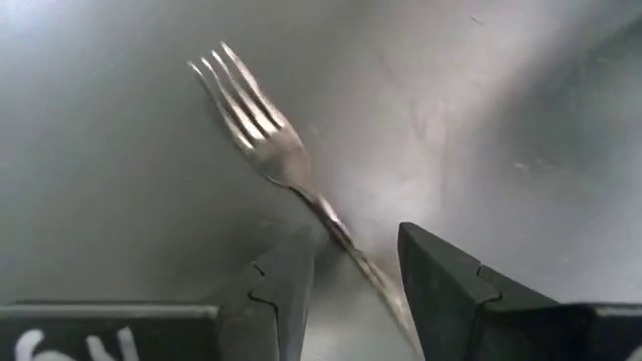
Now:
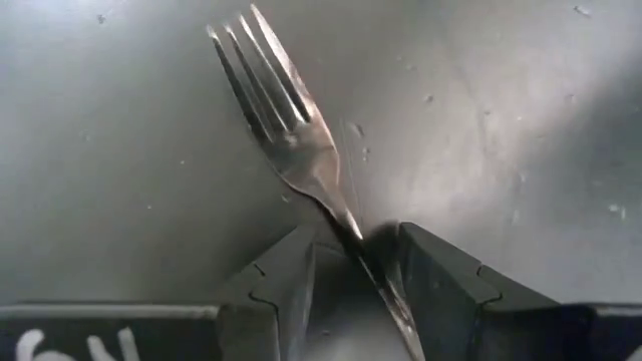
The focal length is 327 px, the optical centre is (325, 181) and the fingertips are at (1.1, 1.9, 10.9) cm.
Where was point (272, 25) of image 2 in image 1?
[238, 57]
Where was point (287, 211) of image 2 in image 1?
[271, 203]
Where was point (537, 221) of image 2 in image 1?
[469, 188]
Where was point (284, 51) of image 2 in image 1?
[251, 77]
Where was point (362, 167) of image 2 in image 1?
[326, 161]
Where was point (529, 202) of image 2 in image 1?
[461, 173]
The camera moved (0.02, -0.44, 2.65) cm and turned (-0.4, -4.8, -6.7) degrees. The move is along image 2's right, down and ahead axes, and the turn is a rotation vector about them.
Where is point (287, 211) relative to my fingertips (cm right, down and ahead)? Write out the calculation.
Same point in image 1: (271, 203)
Lens distortion: small
Corrected for the turn = (271, 203) rotated by (0.4, 4.8, 6.7) degrees = (297, 196)
Parallax in y = 196 − 211 = -15 px
Pixels from centre = 196 − 181 = 15 px
Depth = (focal length × move down − pixels from centre × move ahead) / parallax = (327 × (-0.44) − 15 × 2.65) / (-15) = (-143.88 − 39.75) / (-15) = -183.63 / (-15) = 12.2 cm
Right of the camera = (x − centre x) × depth / focal length = (287 − 325) × 12.2 / 327 = -1.4 cm
Down from the camera = (y − centre y) × depth / focal length = (211 − 181) × 12.2 / 327 = 1.1 cm
From the fingertips = (right, down, depth) − fingertips = (-1.4, 1.1, 12.2) − (1.1, 1.9, 10.9) = (-2.5, -0.8, 1.3) cm
Between the fingers? no
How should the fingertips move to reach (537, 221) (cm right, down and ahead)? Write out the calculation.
Same point in image 1: (469, 188)
Lens distortion: small
Corrected for the turn = (469, 188) rotated by (0.4, 4.8, 6.7) degrees = (501, 205)
Parallax in x = 501 − 537 = -36 px
Pixels from centre = 501 − 325 = 176 px
Depth = (focal length × move right − pixels from centre × move ahead) / parallax = (327 × 0.02 − 176 × 2.65) / (-36) = (6.54 − 466.4) / (-36) = -459.86 / (-36) = 12.8 cm
Right of the camera = (x − centre x) × depth / focal length = (537 − 325) × 12.8 / 327 = 8.3 cm
Down from the camera = (y − centre y) × depth / focal length = (221 − 181) × 12.8 / 327 = 1.6 cm
From the fingertips = (right, down, depth) − fingertips = (8.3, 1.6, 12.8) − (1.1, 1.9, 10.9) = (7.2, -0.3, 1.9) cm
Between the fingers? no
